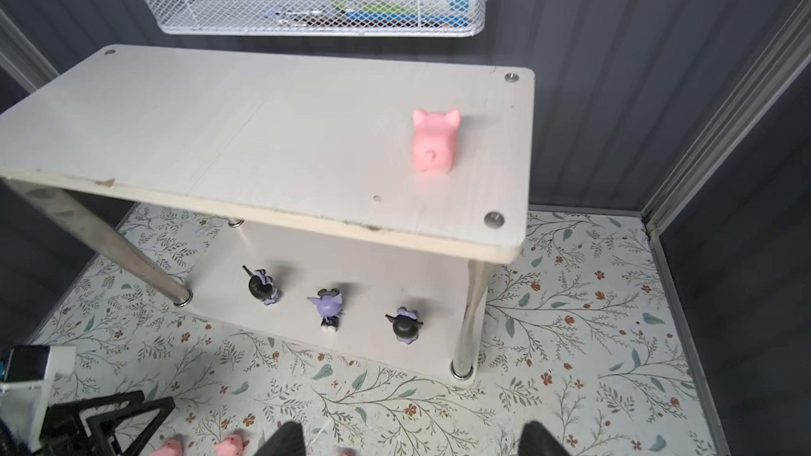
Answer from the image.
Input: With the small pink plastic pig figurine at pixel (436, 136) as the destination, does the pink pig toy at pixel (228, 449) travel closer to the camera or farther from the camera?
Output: closer
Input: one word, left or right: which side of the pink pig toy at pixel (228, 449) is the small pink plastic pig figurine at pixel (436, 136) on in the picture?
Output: right
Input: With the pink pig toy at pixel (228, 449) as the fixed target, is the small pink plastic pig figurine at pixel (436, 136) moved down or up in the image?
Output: down
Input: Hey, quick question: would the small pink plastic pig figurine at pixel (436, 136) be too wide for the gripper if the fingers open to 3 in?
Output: nope
